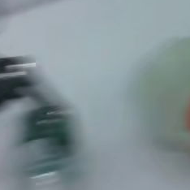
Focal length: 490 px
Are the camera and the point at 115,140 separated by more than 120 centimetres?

No

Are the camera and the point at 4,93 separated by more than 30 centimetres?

Yes

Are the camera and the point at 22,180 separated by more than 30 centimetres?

Yes

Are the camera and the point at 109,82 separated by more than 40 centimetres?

Yes

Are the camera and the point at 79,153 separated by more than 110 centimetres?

No

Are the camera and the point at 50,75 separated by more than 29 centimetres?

Yes

